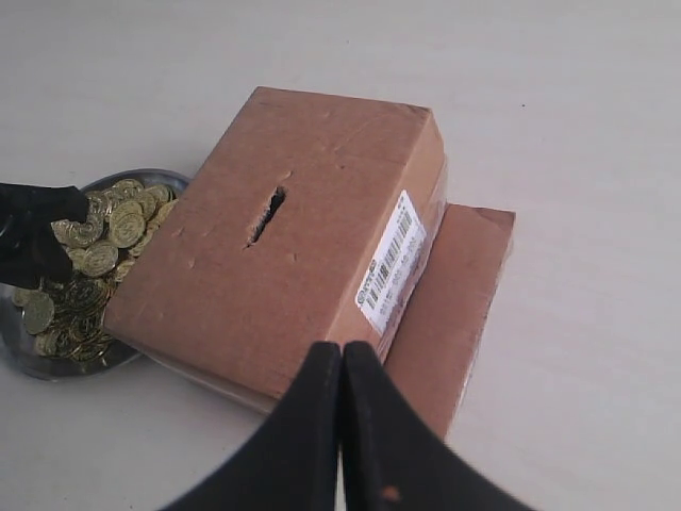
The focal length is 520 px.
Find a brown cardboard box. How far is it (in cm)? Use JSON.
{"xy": [311, 196], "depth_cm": 30.5}
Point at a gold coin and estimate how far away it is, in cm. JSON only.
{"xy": [126, 231], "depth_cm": 46.5}
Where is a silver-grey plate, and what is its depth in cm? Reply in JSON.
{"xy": [17, 343], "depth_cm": 42.9}
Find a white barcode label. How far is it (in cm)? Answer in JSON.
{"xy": [396, 256], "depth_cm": 30.5}
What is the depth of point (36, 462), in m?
0.375
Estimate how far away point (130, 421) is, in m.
0.376
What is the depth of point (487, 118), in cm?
44.6
